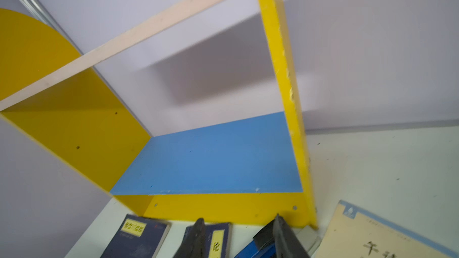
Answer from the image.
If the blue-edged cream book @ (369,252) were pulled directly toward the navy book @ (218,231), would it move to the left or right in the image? left
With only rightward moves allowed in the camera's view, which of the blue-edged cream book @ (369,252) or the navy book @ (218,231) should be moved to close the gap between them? the navy book
